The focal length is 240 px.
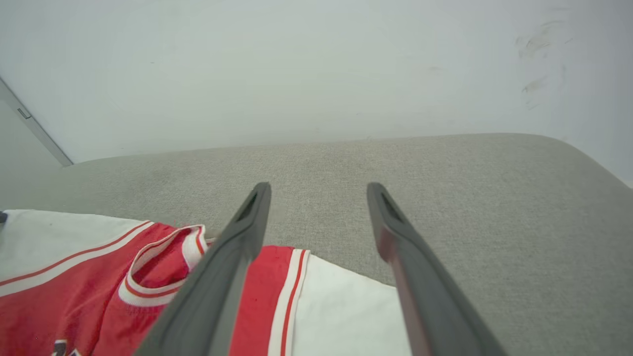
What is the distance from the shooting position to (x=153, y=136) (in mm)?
716

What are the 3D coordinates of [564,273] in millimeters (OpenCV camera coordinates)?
(223, 89, 203)

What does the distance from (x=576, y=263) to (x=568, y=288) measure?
0.033 m

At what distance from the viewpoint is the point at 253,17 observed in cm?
49.7

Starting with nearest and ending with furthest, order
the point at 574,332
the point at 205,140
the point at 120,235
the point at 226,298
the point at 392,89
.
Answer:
the point at 226,298, the point at 574,332, the point at 120,235, the point at 392,89, the point at 205,140

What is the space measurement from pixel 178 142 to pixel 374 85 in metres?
0.573

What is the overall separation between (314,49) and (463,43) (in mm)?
302

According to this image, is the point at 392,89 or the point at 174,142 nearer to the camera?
the point at 392,89

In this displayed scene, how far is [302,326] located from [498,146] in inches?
15.36

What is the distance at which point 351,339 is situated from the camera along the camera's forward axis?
7.34 inches

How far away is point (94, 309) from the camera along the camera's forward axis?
0.198 metres

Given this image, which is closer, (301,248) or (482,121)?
(301,248)

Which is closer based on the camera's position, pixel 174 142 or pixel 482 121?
pixel 482 121

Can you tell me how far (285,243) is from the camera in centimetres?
26.6

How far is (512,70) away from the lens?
0.489 metres

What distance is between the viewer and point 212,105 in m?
0.627

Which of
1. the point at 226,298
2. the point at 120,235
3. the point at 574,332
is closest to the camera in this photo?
the point at 226,298

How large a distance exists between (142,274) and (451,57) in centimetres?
62.0

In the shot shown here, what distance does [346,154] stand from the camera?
40.7 cm

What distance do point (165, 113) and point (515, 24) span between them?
0.835 m

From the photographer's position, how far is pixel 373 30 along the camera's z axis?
484mm

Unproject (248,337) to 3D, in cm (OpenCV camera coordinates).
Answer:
(-5.3, 13.0, 18.9)

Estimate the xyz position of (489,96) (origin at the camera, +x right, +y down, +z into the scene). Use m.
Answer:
(0.387, -0.173, 0.526)
